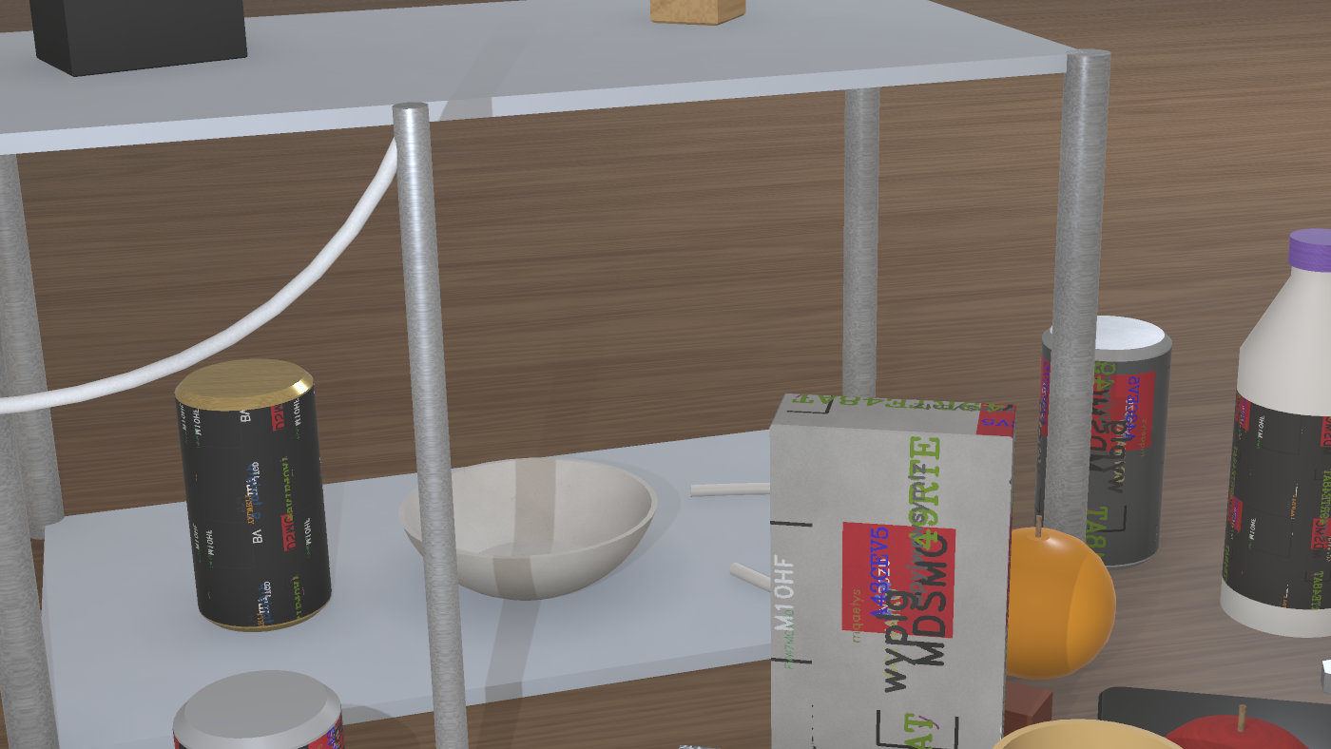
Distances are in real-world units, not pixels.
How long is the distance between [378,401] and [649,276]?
13.32 inches

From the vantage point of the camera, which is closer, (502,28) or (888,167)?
(502,28)

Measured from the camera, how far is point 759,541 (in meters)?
1.039

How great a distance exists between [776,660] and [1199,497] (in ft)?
1.333

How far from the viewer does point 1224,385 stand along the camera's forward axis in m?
1.282

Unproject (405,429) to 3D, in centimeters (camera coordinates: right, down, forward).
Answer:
(-16.6, 3.5, 123.8)

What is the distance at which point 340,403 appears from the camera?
1.287m

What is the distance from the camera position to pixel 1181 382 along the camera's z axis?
50.76 inches

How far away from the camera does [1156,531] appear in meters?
1.018

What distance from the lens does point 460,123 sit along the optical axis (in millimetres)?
2159

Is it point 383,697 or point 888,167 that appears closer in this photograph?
point 383,697

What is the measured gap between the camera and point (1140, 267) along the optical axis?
61.08 inches

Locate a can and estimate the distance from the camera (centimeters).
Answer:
(254, 493), 92.2 centimeters

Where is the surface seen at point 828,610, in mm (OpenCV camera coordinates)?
(66, 95, 782)

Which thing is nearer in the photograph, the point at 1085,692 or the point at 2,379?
the point at 2,379

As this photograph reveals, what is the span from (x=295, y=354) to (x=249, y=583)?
0.472 meters

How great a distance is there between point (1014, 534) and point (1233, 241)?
807mm

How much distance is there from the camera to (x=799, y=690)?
2.613ft
